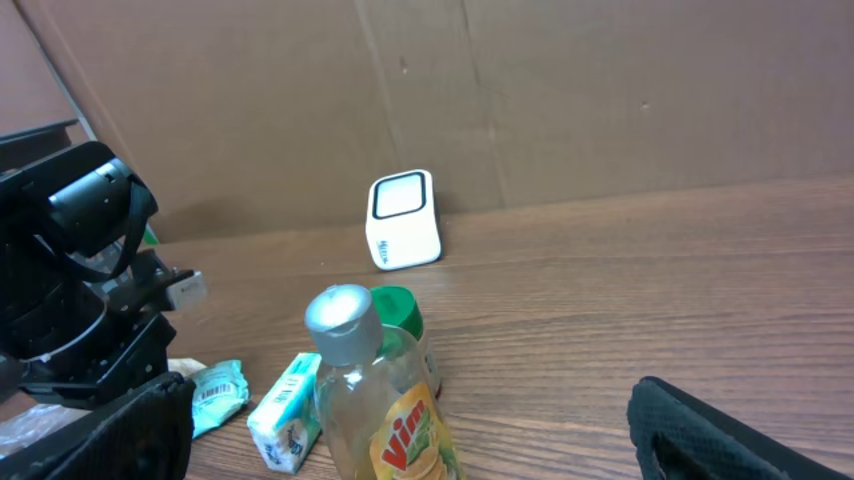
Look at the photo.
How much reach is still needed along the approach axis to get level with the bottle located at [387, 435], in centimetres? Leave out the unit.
7.0
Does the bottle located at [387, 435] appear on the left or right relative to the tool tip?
left
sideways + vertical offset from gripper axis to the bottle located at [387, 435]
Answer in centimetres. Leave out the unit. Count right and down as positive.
[-1.7, 9.3]
